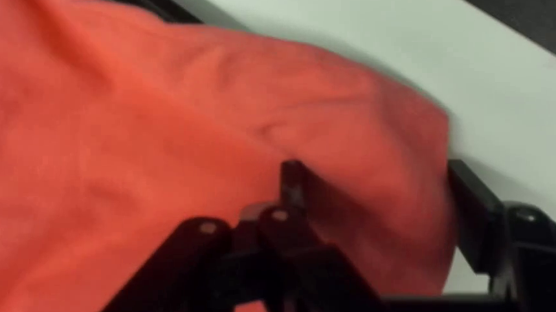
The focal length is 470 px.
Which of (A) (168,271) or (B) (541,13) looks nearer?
(A) (168,271)

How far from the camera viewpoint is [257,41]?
16.5 cm

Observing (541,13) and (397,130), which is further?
(541,13)

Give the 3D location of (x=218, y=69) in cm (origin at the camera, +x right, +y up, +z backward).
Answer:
(-2.0, 3.0, -16.1)

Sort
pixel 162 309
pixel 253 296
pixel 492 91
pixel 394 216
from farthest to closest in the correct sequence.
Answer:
pixel 492 91 → pixel 394 216 → pixel 253 296 → pixel 162 309

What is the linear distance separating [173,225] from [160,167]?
20 mm

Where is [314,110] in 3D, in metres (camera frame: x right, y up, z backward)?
(0.012, 0.015, -0.157)

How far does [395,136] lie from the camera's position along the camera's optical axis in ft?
0.508

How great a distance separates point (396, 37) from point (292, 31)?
0.040m

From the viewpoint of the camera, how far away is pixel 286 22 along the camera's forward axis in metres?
0.186

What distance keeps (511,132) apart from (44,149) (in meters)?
0.164

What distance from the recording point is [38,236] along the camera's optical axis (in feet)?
0.520

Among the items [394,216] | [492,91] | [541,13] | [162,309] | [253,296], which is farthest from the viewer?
[541,13]

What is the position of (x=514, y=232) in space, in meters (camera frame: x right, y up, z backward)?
(0.057, -0.018, -0.115)

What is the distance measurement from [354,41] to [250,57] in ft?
0.146

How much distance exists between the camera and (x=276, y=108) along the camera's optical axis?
0.160m

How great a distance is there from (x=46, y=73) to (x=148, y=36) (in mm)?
39

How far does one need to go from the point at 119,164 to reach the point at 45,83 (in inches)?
1.57

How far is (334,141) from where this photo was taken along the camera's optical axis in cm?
15.4

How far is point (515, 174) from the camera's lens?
168mm

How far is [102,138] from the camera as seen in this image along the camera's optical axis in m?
0.166

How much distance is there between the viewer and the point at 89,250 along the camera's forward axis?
16.0cm
